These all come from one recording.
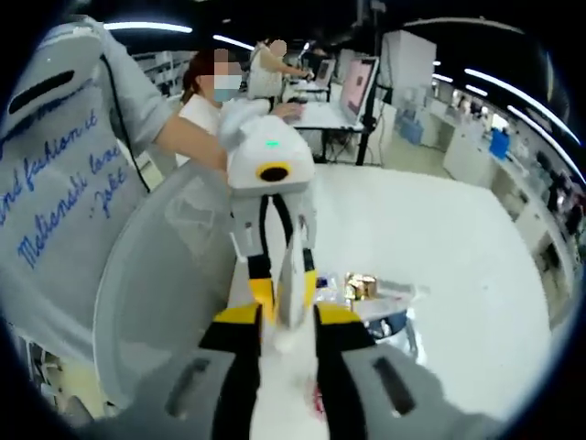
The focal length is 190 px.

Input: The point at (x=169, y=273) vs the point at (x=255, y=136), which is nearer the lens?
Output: The point at (x=255, y=136)
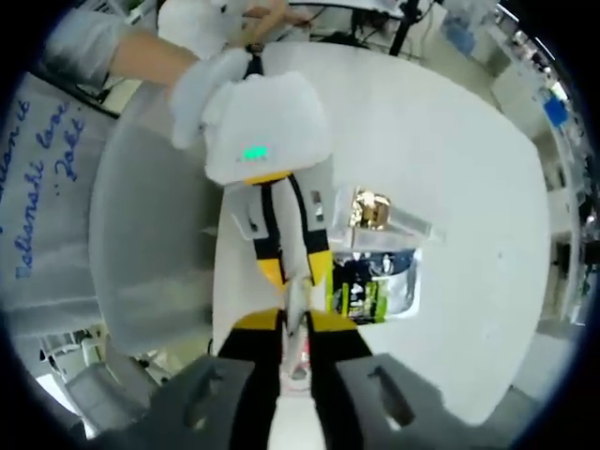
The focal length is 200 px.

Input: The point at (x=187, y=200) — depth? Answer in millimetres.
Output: 272 mm
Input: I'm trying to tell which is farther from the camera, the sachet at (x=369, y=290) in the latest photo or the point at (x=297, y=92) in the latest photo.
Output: The sachet at (x=369, y=290) in the latest photo
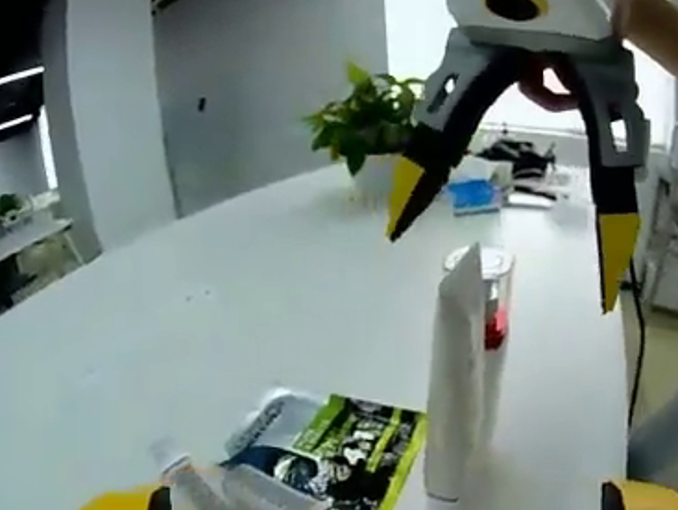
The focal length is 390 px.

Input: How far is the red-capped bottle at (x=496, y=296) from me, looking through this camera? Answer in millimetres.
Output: 202 mm
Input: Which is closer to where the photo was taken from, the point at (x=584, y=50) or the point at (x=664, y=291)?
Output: The point at (x=584, y=50)
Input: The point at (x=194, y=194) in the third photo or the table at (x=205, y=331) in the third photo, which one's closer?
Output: The table at (x=205, y=331) in the third photo
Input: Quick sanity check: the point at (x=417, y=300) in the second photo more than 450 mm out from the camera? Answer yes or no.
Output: No
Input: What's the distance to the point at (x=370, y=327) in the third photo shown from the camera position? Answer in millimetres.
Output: 457 mm
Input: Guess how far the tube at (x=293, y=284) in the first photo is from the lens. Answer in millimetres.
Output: 129 mm
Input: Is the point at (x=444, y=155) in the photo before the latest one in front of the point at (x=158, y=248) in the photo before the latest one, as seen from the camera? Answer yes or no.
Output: No
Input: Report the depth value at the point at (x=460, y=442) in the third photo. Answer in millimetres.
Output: 178 mm
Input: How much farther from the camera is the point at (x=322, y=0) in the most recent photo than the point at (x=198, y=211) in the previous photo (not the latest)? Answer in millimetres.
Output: 1953 mm
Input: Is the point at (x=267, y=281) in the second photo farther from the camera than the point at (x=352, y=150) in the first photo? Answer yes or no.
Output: No
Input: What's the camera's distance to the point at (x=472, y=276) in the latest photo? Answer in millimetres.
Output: 158 mm
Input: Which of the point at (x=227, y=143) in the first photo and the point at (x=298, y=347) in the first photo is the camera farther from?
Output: The point at (x=298, y=347) in the first photo
